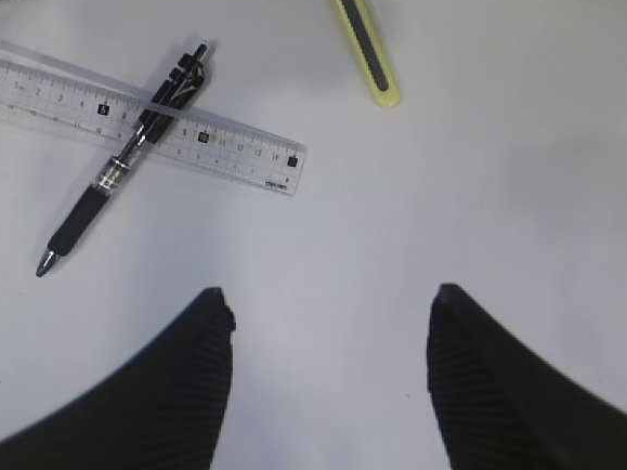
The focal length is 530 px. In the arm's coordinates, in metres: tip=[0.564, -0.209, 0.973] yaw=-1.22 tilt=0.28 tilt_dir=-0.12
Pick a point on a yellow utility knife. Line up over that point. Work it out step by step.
Yellow utility knife: pixel (355, 17)
Where the gripper would land: (280, 178)
Error right in the image ≈ 0.042 m
Error up in the image ≈ 0.087 m
Image right, in the arm's axes = (cos(yaw), sin(yaw)) = (cos(-1.22), sin(-1.22)) = (0.344, -0.939)
Image up, in the arm's axes = (-sin(yaw), cos(yaw)) = (0.939, 0.344)
Move = error right × image right + error up × image up = 0.042 × (0.344, -0.939) + 0.087 × (0.939, 0.344) = (0.096, -0.010) m
Goal = tip + move = (0.564, -0.209) + (0.096, -0.010) = (0.660, -0.219) m
Length of the move = √(0.096² + (-0.010)²) = 0.097 m
Lined up before moving (within 0.02 m)? 0.097 ≥ 0.02, so no
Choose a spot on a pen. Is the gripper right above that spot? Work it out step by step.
Pen: pixel (184, 82)
Where the gripper would land: (280, 178)
Error right in the image ≈ -0.049 m
Error up in the image ≈ 0.053 m
Image right, in the arm's axes = (cos(yaw), sin(yaw)) = (cos(-1.22), sin(-1.22)) = (0.344, -0.939)
Image up, in the arm's axes = (-sin(yaw), cos(yaw)) = (0.939, 0.344)
Move = error right × image right + error up × image up = -0.049 × (0.344, -0.939) + 0.053 × (0.939, 0.344) = (0.033, 0.064) m
Goal = tip + move = (0.564, -0.209) + (0.033, 0.064) = (0.597, -0.145) m
Length of the move = √(0.033² + 0.064²) = 0.072 m
Lined up (within 0.02 m)? 0.072 ≥ 0.02, so no
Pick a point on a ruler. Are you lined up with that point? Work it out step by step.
Ruler: pixel (28, 96)
Where the gripper would land: (280, 178)
Error right in the image ≈ -0.121 m
Error up in the image ≈ 0.045 m
Image right, in the arm's axes = (cos(yaw), sin(yaw)) = (cos(-1.22), sin(-1.22)) = (0.344, -0.939)
Image up, in the arm's axes = (-sin(yaw), cos(yaw)) = (0.939, 0.344)
Move = error right × image right + error up × image up = -0.121 × (0.344, -0.939) + 0.045 × (0.939, 0.344) = (0.001, 0.129) m
Goal = tip + move = (0.564, -0.209) + (0.001, 0.129) = (0.565, -0.080) m
Length of the move = √(0.001² + 0.129²) = 0.129 m
Lined up (within 0.02 m)? 0.129 ≥ 0.02, so no
